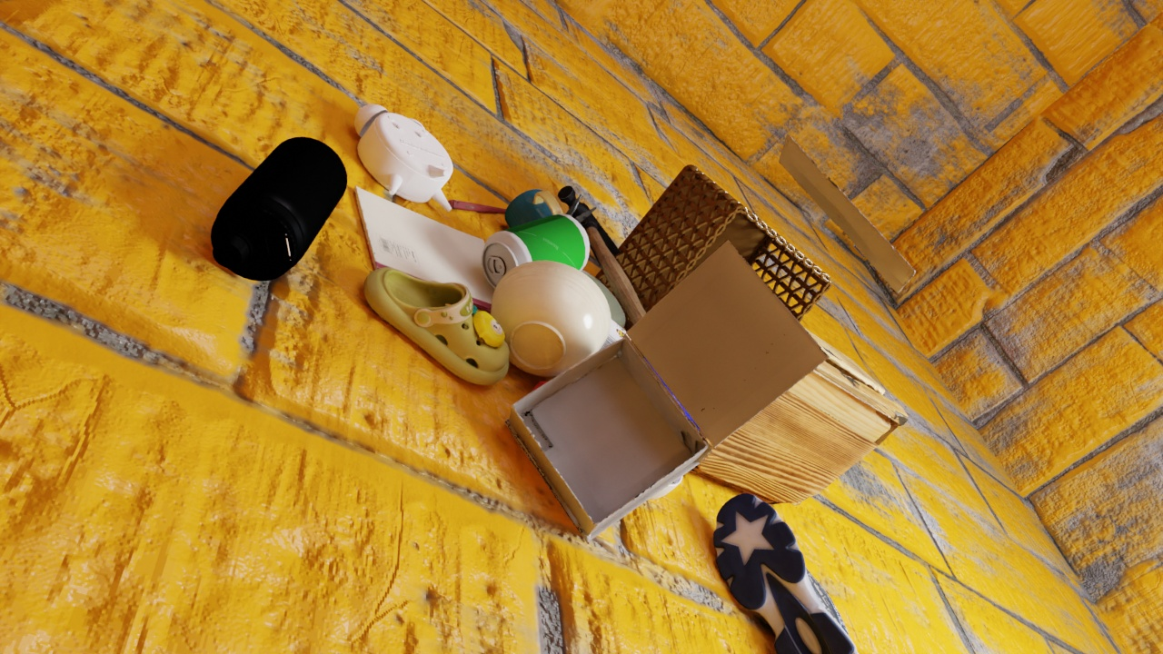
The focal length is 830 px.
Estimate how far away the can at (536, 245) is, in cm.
112.4
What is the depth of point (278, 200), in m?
0.793
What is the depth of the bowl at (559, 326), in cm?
99.9
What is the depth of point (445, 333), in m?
0.895
